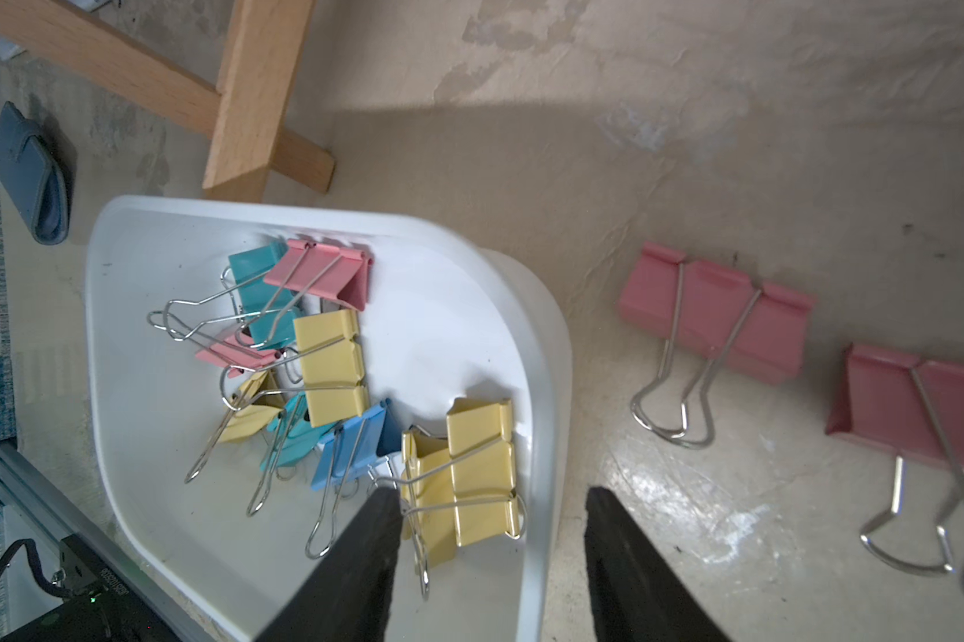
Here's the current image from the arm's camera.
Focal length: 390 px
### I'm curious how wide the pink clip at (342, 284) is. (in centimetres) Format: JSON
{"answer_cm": 2.5}

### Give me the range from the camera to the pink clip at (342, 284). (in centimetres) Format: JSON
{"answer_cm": 18.1}

